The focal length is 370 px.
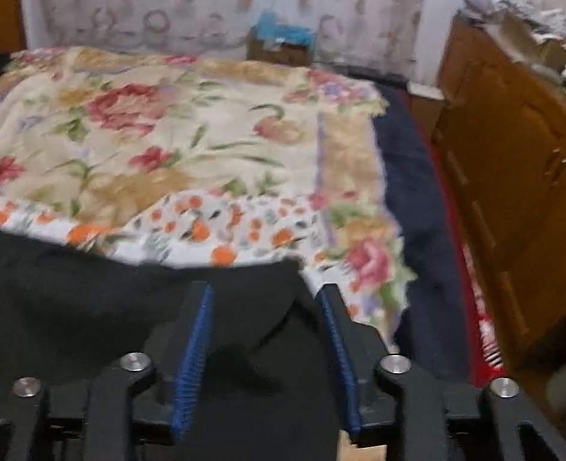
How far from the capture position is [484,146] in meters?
1.390

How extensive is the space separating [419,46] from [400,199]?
1.393 meters

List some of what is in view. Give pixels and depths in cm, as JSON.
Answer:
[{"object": "floral quilt", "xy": [154, 135], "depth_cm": 85.8}, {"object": "black garment", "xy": [33, 340], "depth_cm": 20.4}]

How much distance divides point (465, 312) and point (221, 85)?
3.059 feet

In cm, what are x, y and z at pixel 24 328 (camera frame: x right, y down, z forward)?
(-17.9, 7.3, 20.8)

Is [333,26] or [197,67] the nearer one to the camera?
[197,67]

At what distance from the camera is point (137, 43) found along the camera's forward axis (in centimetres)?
176.1

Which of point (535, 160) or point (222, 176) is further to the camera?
point (535, 160)

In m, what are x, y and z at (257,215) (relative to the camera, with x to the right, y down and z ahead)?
(-0.047, -0.027, 0.679)

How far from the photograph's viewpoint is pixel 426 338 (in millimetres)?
553

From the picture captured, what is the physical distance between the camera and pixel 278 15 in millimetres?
1662

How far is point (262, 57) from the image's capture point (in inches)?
63.02

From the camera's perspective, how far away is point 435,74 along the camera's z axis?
184.1cm

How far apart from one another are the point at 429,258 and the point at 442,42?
1590 mm

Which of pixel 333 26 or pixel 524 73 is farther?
pixel 333 26

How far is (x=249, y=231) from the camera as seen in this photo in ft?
2.128

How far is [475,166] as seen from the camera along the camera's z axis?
147.9 centimetres

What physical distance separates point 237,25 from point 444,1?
111.9cm
